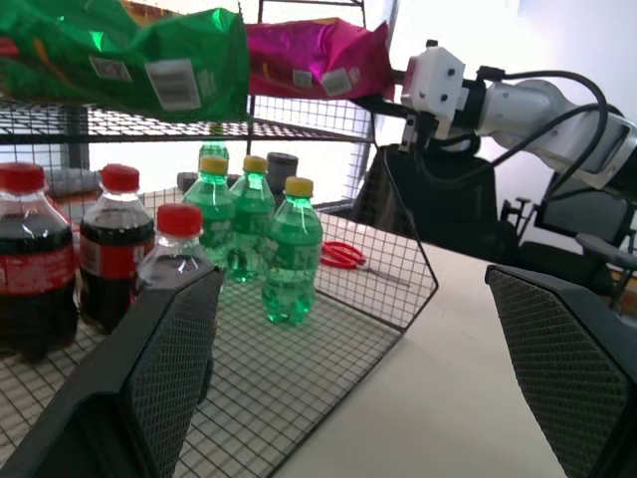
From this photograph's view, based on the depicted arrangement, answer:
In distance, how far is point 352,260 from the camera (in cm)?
62.8

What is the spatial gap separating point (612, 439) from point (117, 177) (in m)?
0.335

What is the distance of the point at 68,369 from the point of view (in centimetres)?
31.2

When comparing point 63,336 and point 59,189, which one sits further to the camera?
point 59,189

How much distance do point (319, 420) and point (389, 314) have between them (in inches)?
8.30

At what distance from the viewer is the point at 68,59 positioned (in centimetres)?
17.7

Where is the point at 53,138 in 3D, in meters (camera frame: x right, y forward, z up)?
(-0.121, 0.176, 0.047)

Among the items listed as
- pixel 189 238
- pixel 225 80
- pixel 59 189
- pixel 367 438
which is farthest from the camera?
pixel 59 189

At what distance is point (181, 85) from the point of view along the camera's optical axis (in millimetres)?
199

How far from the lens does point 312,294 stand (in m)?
0.431

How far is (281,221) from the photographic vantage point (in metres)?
0.395

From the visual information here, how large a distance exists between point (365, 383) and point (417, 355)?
0.280 ft

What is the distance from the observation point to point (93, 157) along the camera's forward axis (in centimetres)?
89.3

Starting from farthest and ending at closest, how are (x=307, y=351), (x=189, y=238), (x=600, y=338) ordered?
(x=307, y=351), (x=189, y=238), (x=600, y=338)

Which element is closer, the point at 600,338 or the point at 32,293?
the point at 600,338

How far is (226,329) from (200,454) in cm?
14.9

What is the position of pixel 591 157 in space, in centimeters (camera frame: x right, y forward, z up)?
(24.0, 34.1, 7.4)

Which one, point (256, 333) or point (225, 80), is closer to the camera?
point (225, 80)

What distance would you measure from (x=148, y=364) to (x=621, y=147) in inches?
15.89

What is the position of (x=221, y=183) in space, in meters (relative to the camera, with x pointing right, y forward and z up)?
(-0.105, 0.422, 0.062)

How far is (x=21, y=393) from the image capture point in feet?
0.934

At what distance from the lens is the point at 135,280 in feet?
0.864

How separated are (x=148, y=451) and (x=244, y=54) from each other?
205 millimetres
